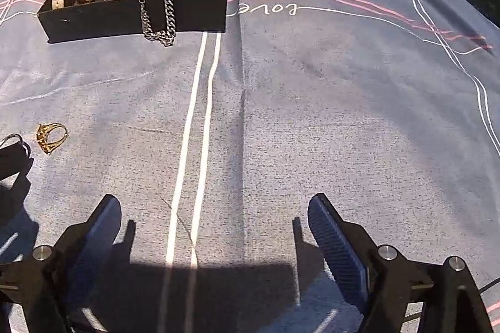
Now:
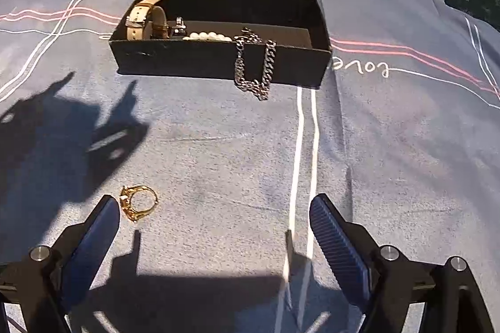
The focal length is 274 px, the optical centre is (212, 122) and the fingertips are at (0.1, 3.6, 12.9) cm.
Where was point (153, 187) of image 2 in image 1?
[64, 124]
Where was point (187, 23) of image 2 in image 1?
out of view
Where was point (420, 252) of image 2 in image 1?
[331, 167]
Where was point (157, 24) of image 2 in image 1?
out of view
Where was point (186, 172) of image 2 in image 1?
[93, 109]
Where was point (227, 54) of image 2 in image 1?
[134, 11]
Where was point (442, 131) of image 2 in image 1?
[357, 58]
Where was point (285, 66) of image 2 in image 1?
[184, 12]
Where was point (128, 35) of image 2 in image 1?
[53, 6]
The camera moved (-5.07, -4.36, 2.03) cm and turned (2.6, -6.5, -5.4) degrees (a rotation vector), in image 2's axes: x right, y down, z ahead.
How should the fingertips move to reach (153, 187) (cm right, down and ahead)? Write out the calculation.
Same point in image 1: (64, 124)
Lens distortion: large, but it mostly cancels out here
With the camera's turn undone = (64, 124) rotated by (-2.6, 6.5, 5.4) degrees = (102, 124)
Disparity in y = 124 - 187 = -63 px
Pixels from centre = 124 - 122 = 2 px
Depth = (focal length * move down - pixels from centre * move ahead) / disparity = (274 * (-4.36) - 2 * 2.03) / (-63) = (-1194.64 - 4.06) / (-63) = -1198.7 / (-63) = 19.0 cm
Right of the camera: about -4.2 cm
Down from the camera: about 4.7 cm
Offset = (right, down, depth) - fingertips = (-4.2, 4.7, 19.0) - (0.1, 3.6, 12.9) = (-4.3, 1.1, 6.1) cm
Between the fingers? no
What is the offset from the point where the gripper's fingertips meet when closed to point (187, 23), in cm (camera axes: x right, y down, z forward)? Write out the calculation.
Same point in image 1: out of view, so can't triangulate
Depth by eye: about 30.6 cm
Right of the camera: about -2.9 cm
Down from the camera: about -11.6 cm
Offset = (right, down, depth) - fingertips = (-2.9, -11.6, 30.6) - (0.1, 3.6, 12.9) = (-3.0, -15.2, 17.7) cm
Between the fingers? no
